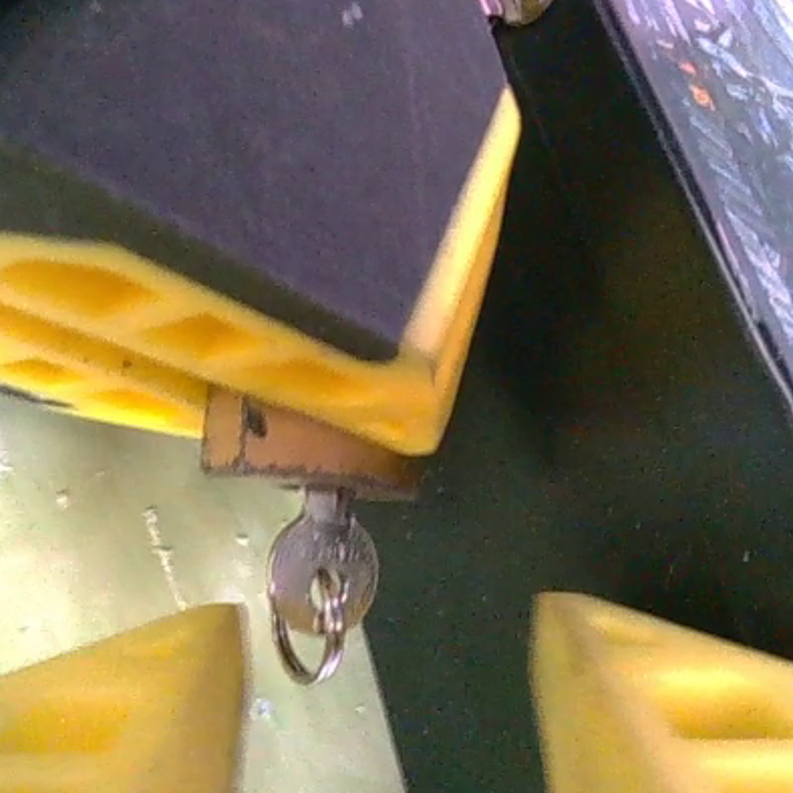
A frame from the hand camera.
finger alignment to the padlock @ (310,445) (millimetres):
left: 9 and up: 24
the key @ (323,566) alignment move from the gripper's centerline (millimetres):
left: 8 and up: 6
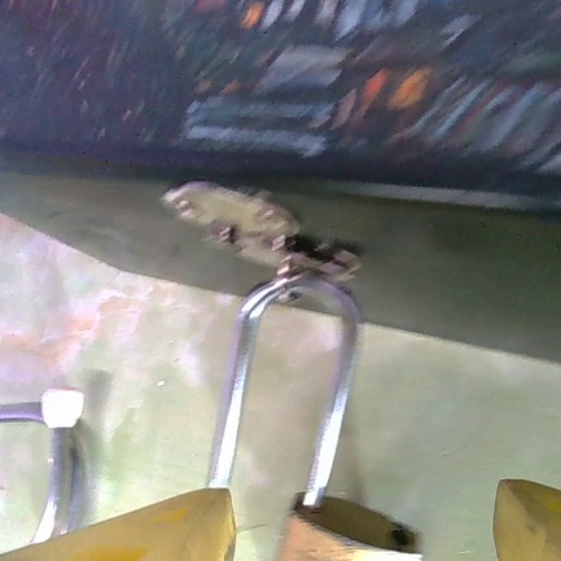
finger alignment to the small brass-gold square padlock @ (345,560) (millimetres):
left: 4 and down: 23
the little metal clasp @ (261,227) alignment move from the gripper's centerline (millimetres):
left: 16 and up: 51
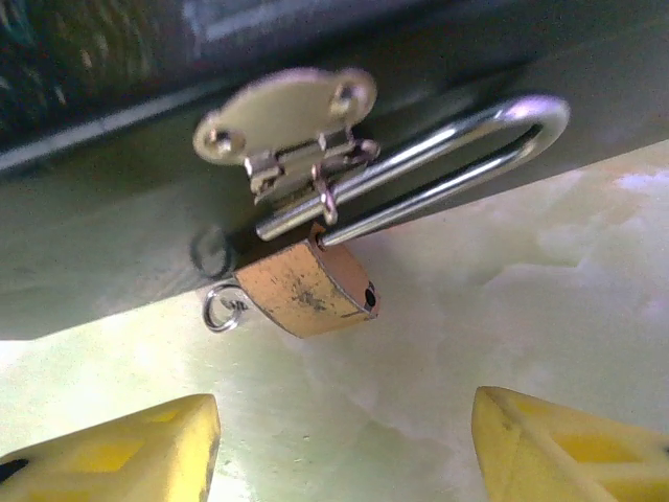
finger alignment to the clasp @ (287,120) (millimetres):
left: 8 and up: 65
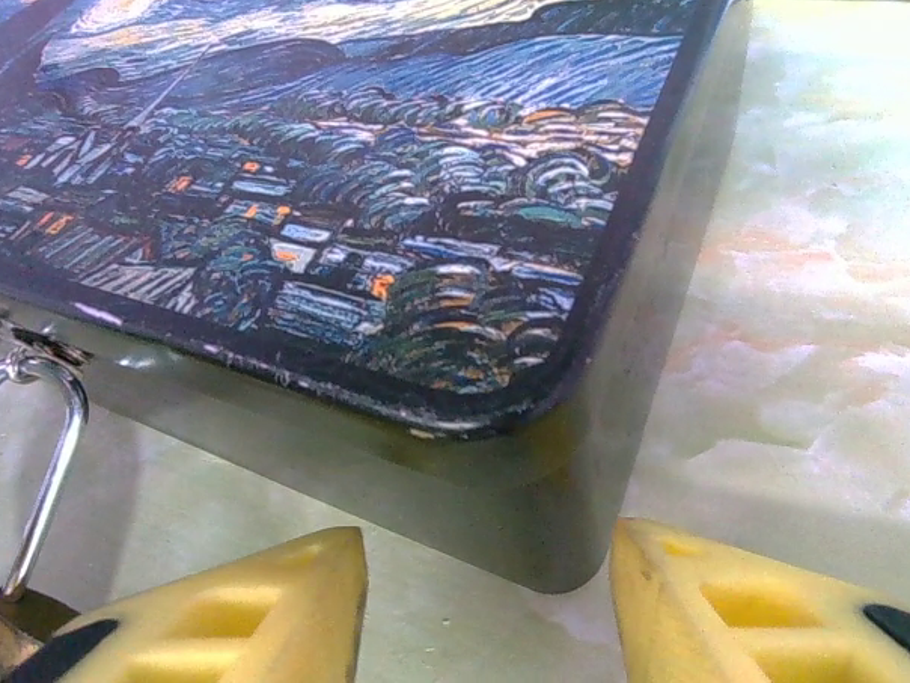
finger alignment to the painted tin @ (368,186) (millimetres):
left: 18 and up: 54
